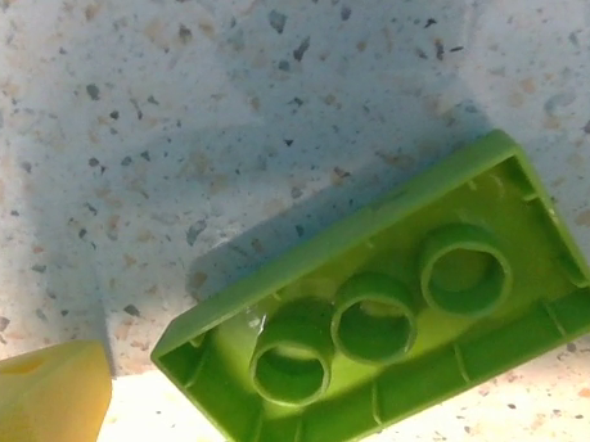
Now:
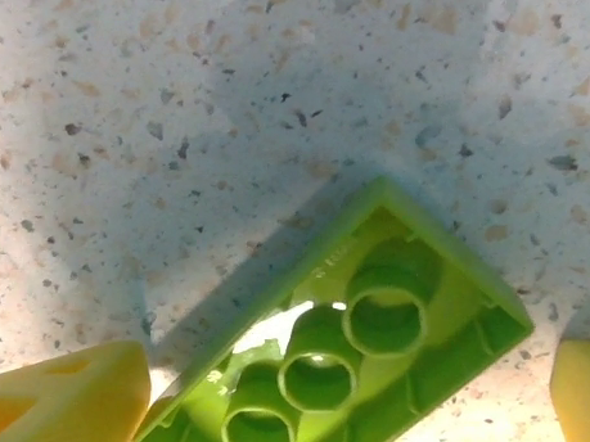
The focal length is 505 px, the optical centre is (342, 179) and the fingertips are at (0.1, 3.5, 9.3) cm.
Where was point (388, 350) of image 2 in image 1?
[456, 310]
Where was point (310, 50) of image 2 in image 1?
out of view
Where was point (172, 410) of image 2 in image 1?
[206, 329]
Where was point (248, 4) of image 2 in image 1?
out of view
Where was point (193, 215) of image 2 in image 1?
[287, 124]
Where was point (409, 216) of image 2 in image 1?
[533, 175]
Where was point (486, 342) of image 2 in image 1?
[559, 322]
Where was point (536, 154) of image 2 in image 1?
out of view
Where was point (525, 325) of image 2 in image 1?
out of view
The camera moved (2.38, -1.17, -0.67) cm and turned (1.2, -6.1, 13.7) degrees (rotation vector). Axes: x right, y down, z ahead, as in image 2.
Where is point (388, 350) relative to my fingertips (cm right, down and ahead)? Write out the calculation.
Match in image 1: (456, 310)
Lens distortion: small
Without the rotation = (456, 310) rotated by (-1.2, 6.1, -13.7) degrees = (545, 287)
Parallax in x = 545 - 388 = 157 px
Pixels from centre = 545 - 342 = 203 px
Depth = (focal length * move right - pixels from centre * move ahead) / parallax = (505 * 2.38 - 203 * (-0.67)) / 157 = (1201.9 - (-136.01)) / 157 = 1337.91 / 157 = 8.5 cm
Right of the camera = (x - centre x) * depth / focal length = (388 - 342) * 8.5 / 505 = 0.8 cm
Down from the camera = (y - centre y) * depth / focal length = (350 - 179) * 8.5 / 505 = 2.9 cm
Offset = (right, down, depth) - fingertips = (0.8, 2.9, 8.5) - (0.1, 3.5, 9.3) = (0.7, -0.6, -0.8) cm
If I closed now, would that point be between the fingertips? yes
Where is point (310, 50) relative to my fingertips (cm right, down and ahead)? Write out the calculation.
Match in image 1: out of view, so can't triangulate
Depth by eye ≈ 7.6 cm
Right of the camera = (x - centre x) * depth / focal length = (310 - 342) * 7.6 / 505 = -0.5 cm
Down from the camera = (y - centre y) * depth / focal length = (50 - 179) * 7.6 / 505 = -1.9 cm
Offset = (right, down, depth) - fingertips = (-0.5, -1.9, 7.6) - (0.1, 3.5, 9.3) = (-0.6, -5.4, -1.7) cm
If I closed now, would that point be between the fingertips? no
